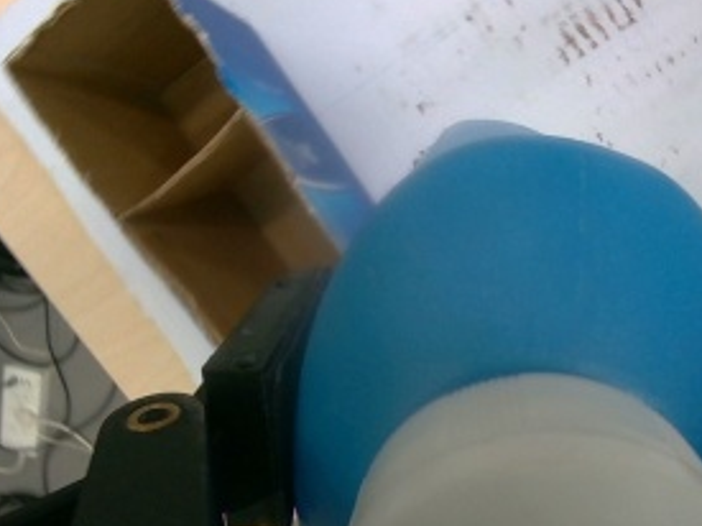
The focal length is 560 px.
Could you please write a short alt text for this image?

Close-up view from above of a blue object with a whitish top beside a black gripper finger and an open cardboard box with compartments.

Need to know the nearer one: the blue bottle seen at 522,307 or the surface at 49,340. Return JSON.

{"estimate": "blue bottle seen at 522,307"}

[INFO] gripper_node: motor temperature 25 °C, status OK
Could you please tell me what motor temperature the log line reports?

25 °C

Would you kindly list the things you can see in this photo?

I can see a blue bottle with a whitish cap, an open divided cardboard box, a black gripper finger, a marked white surface, a light wooden edge, and some cables with a white power strip or plug.

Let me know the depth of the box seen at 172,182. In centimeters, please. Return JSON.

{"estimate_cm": 32.1}

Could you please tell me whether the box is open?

Yes, the box is open at the top.

